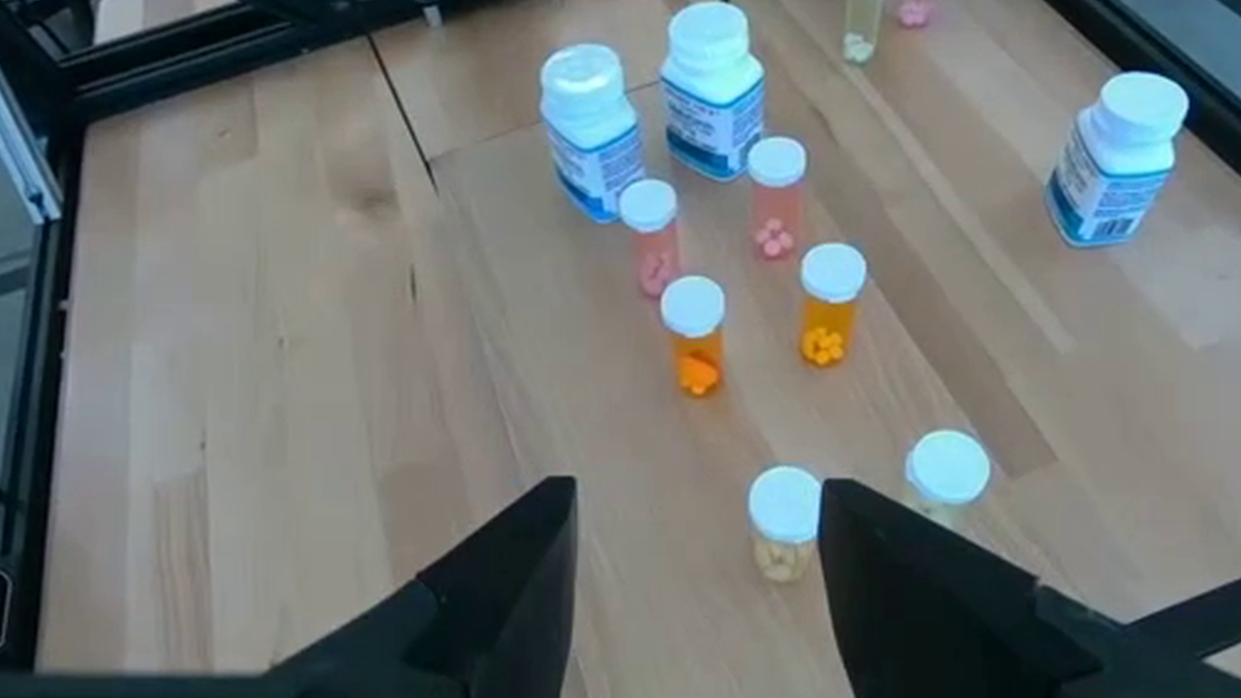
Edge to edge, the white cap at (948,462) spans 1 in.
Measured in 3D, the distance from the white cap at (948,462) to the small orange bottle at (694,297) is 5 in.
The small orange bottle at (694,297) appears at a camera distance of 13 in.
